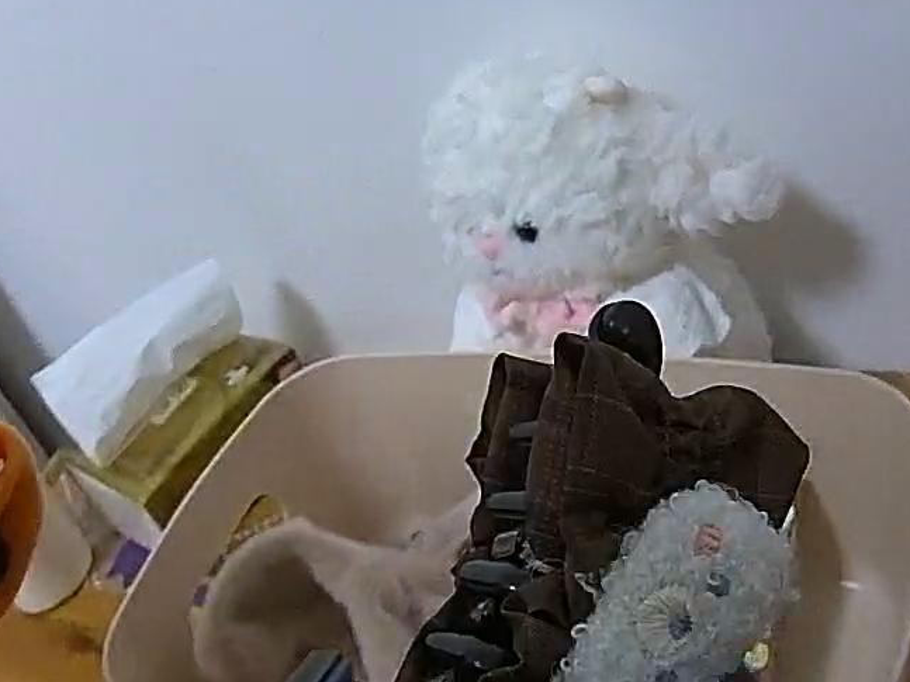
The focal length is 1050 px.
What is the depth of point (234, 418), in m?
0.589
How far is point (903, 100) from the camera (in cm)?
45.0
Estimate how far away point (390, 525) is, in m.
0.524
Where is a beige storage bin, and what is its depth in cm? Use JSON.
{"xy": [356, 445], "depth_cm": 51.3}
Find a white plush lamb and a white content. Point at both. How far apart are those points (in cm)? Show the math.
White plush lamb: at (574, 191), depth: about 43.5 cm
White content: at (121, 369), depth: about 57.6 cm
Offset in the image plane: about 26.0 cm
Depth offset = 57.6 - 43.5 = 14.1 cm
Straight-line distance = sqrt(offset in the image plane^2 + depth offset^2) = sqrt(26.0^2 + 14.1^2) = 29.6 cm
